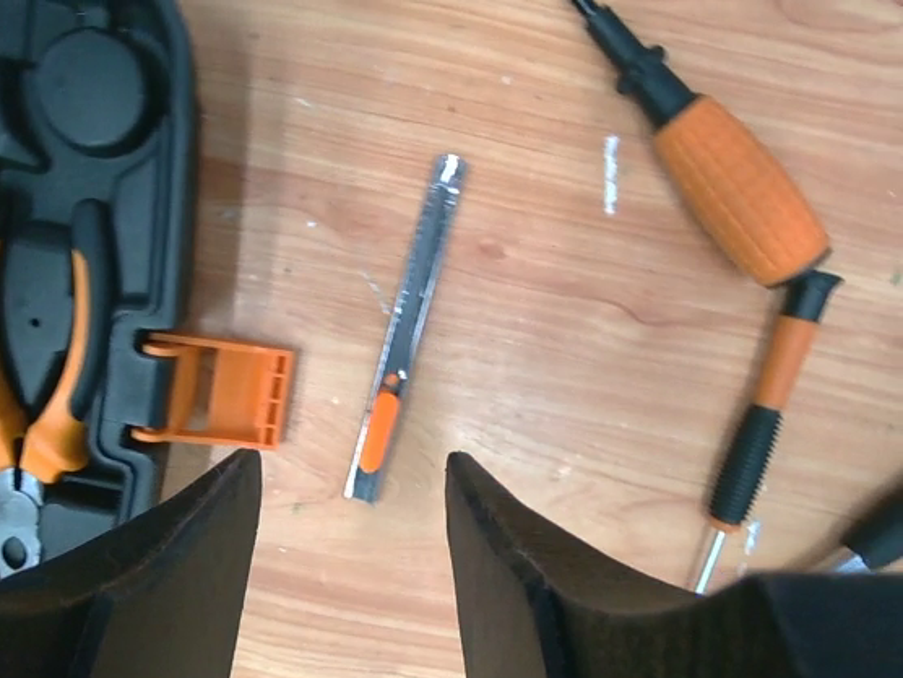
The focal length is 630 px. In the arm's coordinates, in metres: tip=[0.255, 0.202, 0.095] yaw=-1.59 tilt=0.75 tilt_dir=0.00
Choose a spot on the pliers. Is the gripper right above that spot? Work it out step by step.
Pliers: at (52, 451)
Going straight down, the gripper lands at: (363, 415)
Error right in the image ~ -0.100 m
Error up in the image ~ -0.008 m
Image right, in the arm's axes = (cos(yaw), sin(yaw)) = (cos(-1.59), sin(-1.59)) = (-0.019, -1.000)
Image up, in the arm's axes = (-sin(yaw), cos(yaw)) = (1.000, -0.019)
Move = error right * image right + error up * image up = -0.100 * (-0.019, -1.000) + (-0.008) * (1.000, -0.019) = (-0.006, 0.100) m
Goal = tip + move = (0.255, 0.202) + (-0.006, 0.100) = (0.249, 0.302) m
Distance to move = sqrt((-0.006)**2 + 0.100**2) = 0.100 m
Lined up (within 0.02 m)? 0.100 >= 0.02, so no
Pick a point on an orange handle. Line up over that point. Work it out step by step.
Orange handle: at (734, 186)
Going straight down, the gripper lands at: (363, 415)
Error right in the image ~ 0.116 m
Error up in the image ~ 0.075 m
Image right, in the arm's axes = (cos(yaw), sin(yaw)) = (cos(-1.59), sin(-1.59)) = (-0.019, -1.000)
Image up, in the arm's axes = (-sin(yaw), cos(yaw)) = (1.000, -0.019)
Move = error right * image right + error up * image up = 0.116 * (-0.019, -1.000) + 0.075 * (1.000, -0.019) = (0.073, -0.117) m
Goal = tip + move = (0.255, 0.202) + (0.073, -0.117) = (0.328, 0.085) m
Distance to move = sqrt(0.073**2 + (-0.117)**2) = 0.138 m
Lined up to begin with (within 0.02 m)? 0.138 >= 0.02, so no
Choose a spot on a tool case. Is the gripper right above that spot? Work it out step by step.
Tool case: at (46, 106)
Going straight down, the gripper lands at: (363, 415)
Error right in the image ~ -0.099 m
Error up in the image ~ 0.101 m
Image right, in the arm's axes = (cos(yaw), sin(yaw)) = (cos(-1.59), sin(-1.59)) = (-0.019, -1.000)
Image up, in the arm's axes = (-sin(yaw), cos(yaw)) = (1.000, -0.019)
Move = error right * image right + error up * image up = -0.099 * (-0.019, -1.000) + 0.101 * (1.000, -0.019) = (0.103, 0.097) m
Goal = tip + move = (0.255, 0.202) + (0.103, 0.097) = (0.358, 0.299) m
Distance to move = sqrt(0.103**2 + 0.097**2) = 0.141 m
Lined up (within 0.02 m)? 0.141 >= 0.02, so no
